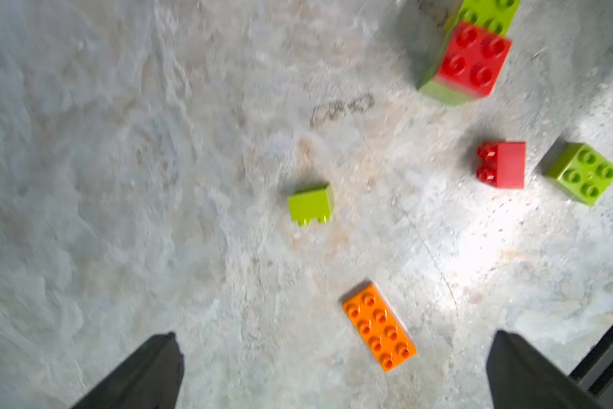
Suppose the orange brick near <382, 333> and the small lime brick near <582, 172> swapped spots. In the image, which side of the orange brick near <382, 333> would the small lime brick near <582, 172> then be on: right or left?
left
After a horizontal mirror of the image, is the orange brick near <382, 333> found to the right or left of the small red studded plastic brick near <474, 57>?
right
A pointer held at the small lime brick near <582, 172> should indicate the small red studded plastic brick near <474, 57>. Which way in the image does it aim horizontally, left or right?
left
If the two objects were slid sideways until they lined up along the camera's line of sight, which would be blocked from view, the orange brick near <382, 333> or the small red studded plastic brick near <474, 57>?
the orange brick
